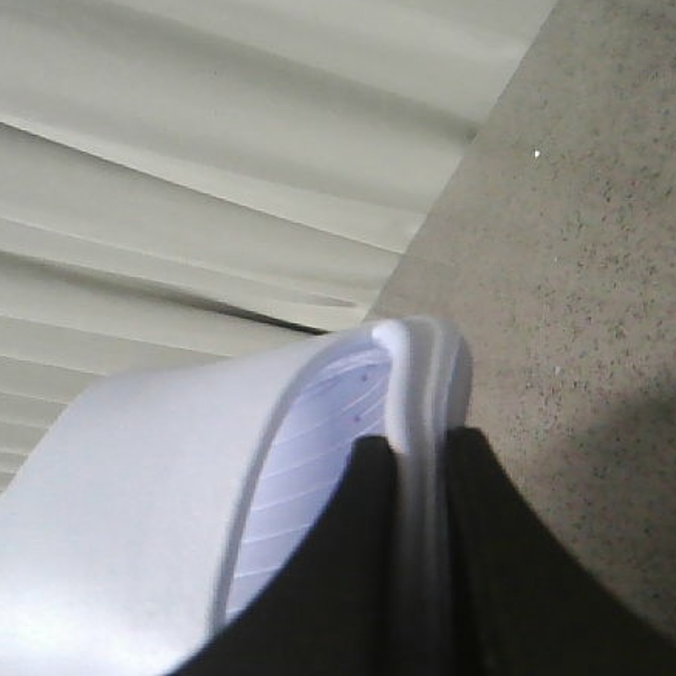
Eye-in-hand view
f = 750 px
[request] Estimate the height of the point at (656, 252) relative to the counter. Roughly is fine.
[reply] Approximately 0 cm
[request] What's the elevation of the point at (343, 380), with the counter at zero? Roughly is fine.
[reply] Approximately 15 cm
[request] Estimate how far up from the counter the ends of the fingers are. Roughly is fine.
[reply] Approximately 15 cm
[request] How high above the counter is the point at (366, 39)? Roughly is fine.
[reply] Approximately 12 cm
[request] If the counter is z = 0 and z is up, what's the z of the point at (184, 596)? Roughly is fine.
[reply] Approximately 18 cm
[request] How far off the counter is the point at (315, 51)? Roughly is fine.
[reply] Approximately 16 cm
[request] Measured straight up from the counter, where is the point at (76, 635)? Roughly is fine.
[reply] Approximately 20 cm
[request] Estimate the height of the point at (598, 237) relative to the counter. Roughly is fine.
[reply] Approximately 0 cm
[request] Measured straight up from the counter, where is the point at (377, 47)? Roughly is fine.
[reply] Approximately 11 cm
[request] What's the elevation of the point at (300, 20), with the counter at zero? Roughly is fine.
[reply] Approximately 18 cm
